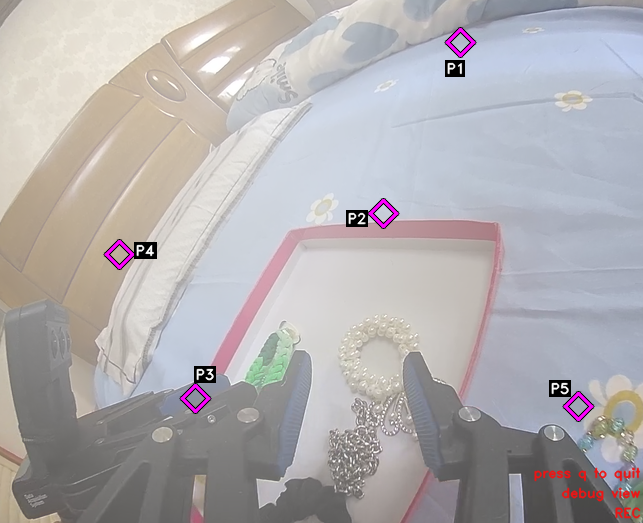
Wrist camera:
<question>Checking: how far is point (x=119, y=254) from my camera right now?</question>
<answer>73.9 centimetres</answer>
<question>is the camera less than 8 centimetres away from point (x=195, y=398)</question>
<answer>No</answer>
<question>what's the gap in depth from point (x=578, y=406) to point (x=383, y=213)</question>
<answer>18.4 centimetres</answer>
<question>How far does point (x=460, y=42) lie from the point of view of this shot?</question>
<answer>42.8 centimetres</answer>
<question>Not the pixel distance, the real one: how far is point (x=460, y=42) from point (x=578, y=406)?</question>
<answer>63.8 centimetres</answer>
